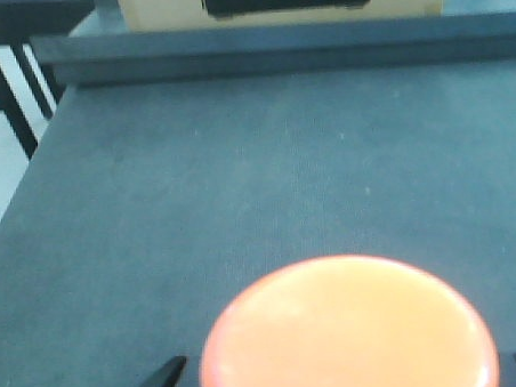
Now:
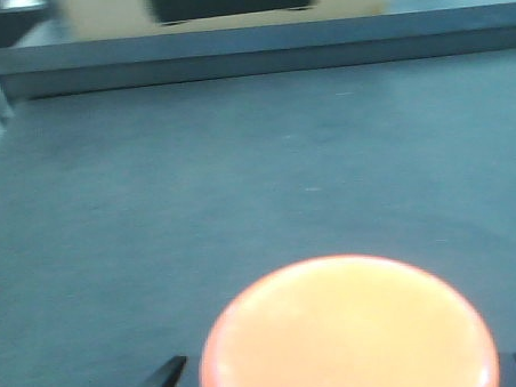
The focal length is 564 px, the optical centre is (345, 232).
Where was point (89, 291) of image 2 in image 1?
[142, 284]
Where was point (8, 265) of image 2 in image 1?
[61, 254]
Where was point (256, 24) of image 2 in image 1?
[310, 21]
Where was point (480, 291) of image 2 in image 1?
out of view
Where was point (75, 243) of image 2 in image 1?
[128, 235]
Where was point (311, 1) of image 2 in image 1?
[367, 0]
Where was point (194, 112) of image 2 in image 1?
[245, 108]
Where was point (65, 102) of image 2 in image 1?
[116, 92]
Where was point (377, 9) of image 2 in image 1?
[433, 10]
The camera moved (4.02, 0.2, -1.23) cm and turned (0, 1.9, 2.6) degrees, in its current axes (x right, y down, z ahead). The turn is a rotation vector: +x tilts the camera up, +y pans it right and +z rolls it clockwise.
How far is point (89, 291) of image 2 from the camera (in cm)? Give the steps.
Match in image 1: (142, 284)
Lens distortion: small
With the camera's turn undone = (142, 284) rotated by (0, -1.9, -2.6) degrees = (123, 294)
Shift in x = 123 − 89 = 34 px
Pixels from centre = 123 − 345 = -222 px
Depth = (focal length × move right − pixels from centre × move ahead) ÷ shift = (564 × 4.02 − (-222) × (-1.23)) ÷ 34 = (2267.28 − 273.06) ÷ 34 = 1994.22 ÷ 34 = 58.7 cm
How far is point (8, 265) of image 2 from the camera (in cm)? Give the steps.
Match in image 1: (61, 254)
Lens distortion: small
With the camera's turn undone = (61, 254) rotated by (0, -1.9, -2.6) degrees = (38, 268)
Shift in x = 38 − 8 = 30 px
Pixels from centre = 38 − 345 = -307 px
Depth = (focal length × move right − pixels from centre × move ahead) ÷ shift = (564 × 4.02 − (-307) × (-1.23)) ÷ 30 = (2267.28 − 377.61) ÷ 30 = 1889.67 ÷ 30 = 63.0 cm
